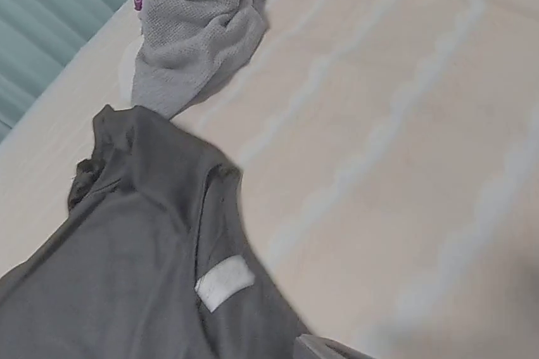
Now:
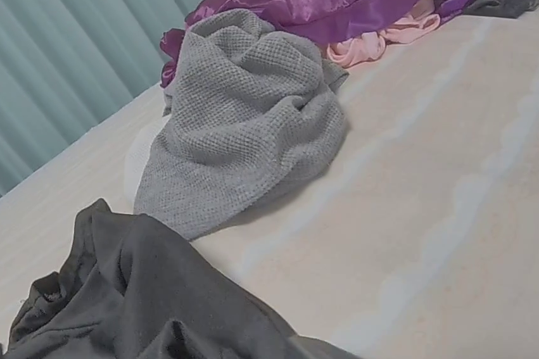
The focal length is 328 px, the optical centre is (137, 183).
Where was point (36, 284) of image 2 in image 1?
[79, 166]
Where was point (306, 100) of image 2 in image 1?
[231, 16]
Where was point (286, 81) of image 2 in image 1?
[216, 5]
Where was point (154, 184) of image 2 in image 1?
[141, 87]
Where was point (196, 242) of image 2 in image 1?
[174, 119]
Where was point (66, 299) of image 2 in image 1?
[99, 172]
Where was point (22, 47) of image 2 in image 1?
out of view
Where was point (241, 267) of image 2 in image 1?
[197, 127]
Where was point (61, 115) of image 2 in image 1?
[52, 42]
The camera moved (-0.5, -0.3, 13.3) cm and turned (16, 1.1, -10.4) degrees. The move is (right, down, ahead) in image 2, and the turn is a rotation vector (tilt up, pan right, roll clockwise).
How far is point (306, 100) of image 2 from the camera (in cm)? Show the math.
Match in image 1: (231, 16)
Lens distortion: too large to triangulate
Depth ~ 20.5 cm
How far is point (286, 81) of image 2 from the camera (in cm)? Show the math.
Match in image 1: (216, 5)
Lens distortion: too large to triangulate
Depth ~ 20.7 cm
